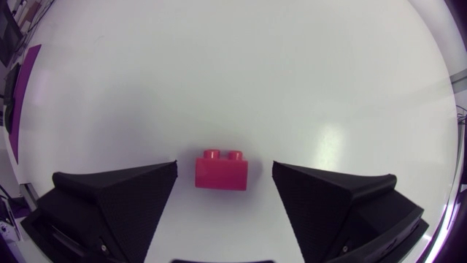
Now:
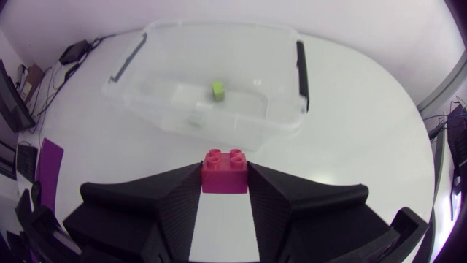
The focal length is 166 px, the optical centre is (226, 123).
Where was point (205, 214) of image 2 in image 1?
[209, 65]
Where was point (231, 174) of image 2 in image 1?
moved
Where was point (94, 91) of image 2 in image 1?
out of view
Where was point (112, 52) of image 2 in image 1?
out of view
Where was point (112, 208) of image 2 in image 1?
on the gripper
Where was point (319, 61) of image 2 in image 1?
out of view
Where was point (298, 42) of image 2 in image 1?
out of view
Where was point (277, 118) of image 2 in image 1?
out of view
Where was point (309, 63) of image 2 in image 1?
out of view
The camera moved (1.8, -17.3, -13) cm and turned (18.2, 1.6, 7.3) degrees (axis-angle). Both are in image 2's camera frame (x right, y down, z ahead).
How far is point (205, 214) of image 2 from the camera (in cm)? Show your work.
Match in image 1: (209, 65)
Lens distortion: too large to triangulate
Depth by eye: about 27.6 cm
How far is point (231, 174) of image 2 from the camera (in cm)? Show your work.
Match in image 1: it moved, so can't triangulate
Depth by eye: about 9.7 cm
